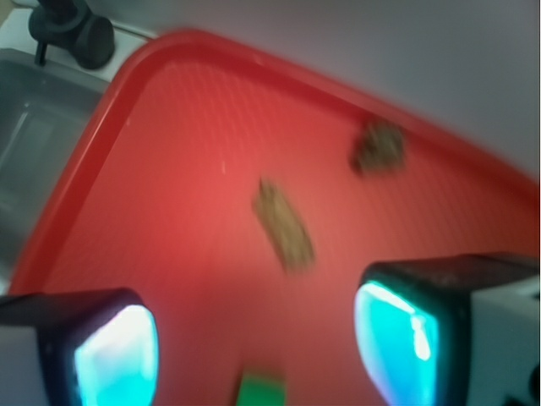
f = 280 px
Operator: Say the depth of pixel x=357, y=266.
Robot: 192 millimetres
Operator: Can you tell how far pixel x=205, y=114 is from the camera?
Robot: 206 millimetres
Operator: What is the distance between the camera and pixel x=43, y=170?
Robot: 219 millimetres
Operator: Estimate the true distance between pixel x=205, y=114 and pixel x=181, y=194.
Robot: 62 millimetres
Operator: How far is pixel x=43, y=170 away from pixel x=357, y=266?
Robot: 258 millimetres
